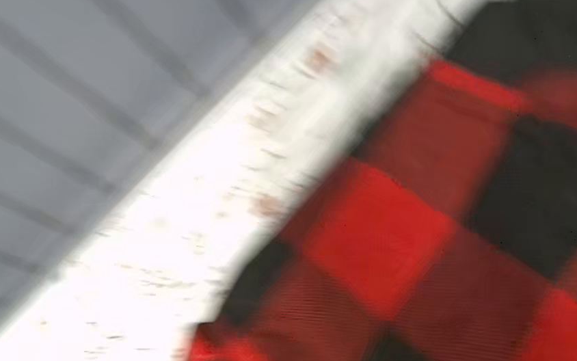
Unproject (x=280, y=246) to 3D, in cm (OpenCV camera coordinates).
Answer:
(-0.4, 2.6, 18.8)

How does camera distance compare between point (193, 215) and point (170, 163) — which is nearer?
point (193, 215)

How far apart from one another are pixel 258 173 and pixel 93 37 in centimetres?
13.7

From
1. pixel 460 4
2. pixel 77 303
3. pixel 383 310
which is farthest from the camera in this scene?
pixel 77 303

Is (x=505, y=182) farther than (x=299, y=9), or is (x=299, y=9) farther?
(x=299, y=9)

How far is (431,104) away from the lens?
0.609 ft

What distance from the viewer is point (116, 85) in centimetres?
33.3

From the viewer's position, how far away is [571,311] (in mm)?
126

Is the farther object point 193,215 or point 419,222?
point 193,215

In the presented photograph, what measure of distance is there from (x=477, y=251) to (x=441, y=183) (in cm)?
2.7

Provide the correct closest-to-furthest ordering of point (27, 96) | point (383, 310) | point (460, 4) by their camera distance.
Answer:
point (383, 310) < point (460, 4) < point (27, 96)

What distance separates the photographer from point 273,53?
0.335m

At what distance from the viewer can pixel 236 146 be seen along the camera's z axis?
31.4 centimetres

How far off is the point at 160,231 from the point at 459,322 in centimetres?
22.8

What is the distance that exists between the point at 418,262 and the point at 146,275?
0.211 metres

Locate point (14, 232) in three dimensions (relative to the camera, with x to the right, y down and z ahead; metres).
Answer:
(-0.233, 0.040, 0.366)

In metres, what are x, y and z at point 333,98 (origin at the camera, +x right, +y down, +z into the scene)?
(0.025, -0.043, 0.288)

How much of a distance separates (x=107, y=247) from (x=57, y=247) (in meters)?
0.080

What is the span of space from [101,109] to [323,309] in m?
0.246

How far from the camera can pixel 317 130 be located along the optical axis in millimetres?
284

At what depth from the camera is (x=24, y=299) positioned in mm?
376

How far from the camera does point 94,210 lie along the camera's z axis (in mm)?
377

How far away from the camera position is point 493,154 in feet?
0.536
